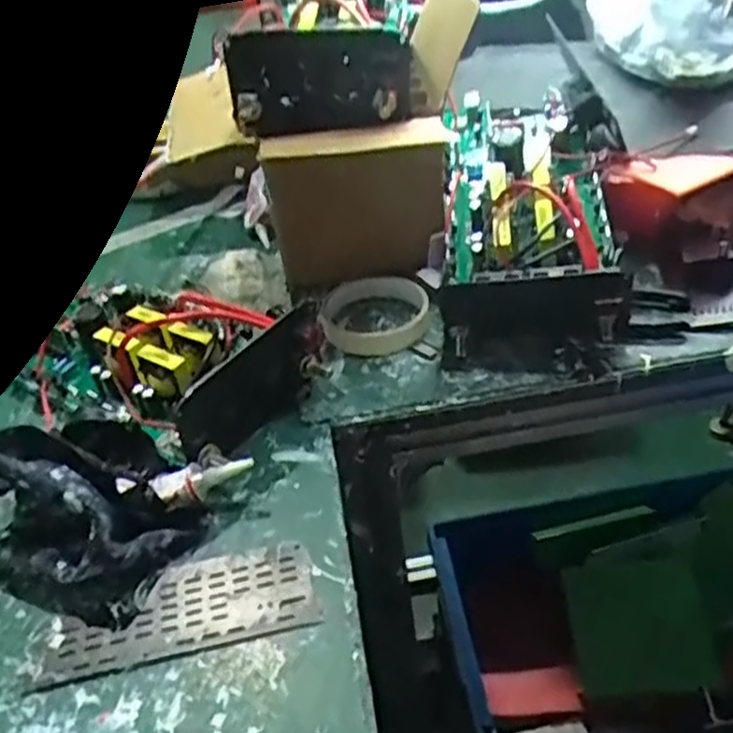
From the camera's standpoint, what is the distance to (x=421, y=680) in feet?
3.64

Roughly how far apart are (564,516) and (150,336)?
2.248ft

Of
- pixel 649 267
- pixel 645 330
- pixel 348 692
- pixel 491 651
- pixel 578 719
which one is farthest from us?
pixel 491 651

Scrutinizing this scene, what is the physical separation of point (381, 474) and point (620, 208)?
29.6 cm

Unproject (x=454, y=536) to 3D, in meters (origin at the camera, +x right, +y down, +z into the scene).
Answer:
(0.121, 0.233, 1.027)

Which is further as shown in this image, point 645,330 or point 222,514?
point 645,330

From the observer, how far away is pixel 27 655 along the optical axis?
0.40 meters

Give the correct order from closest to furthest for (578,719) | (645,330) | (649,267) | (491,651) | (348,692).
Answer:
1. (348,692)
2. (645,330)
3. (649,267)
4. (578,719)
5. (491,651)

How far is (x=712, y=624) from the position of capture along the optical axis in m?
0.95

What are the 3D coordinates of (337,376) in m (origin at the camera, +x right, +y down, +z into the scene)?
(-0.022, 0.007, 0.551)

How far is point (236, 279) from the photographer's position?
0.69 meters

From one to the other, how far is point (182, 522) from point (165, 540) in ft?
0.07

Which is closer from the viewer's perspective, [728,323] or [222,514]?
[222,514]

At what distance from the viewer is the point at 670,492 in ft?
3.33

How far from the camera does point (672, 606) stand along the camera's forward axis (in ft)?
3.14

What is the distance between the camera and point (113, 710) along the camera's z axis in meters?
0.37

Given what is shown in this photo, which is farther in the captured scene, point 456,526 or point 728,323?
point 456,526

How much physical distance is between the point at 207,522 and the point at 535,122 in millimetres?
445

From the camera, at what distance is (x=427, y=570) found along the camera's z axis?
41.94 inches

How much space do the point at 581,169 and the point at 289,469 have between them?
0.34 meters

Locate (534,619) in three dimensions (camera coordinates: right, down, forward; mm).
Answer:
(225, 338, 1001)

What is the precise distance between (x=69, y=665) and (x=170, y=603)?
0.190ft

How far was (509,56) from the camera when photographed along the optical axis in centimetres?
72.9
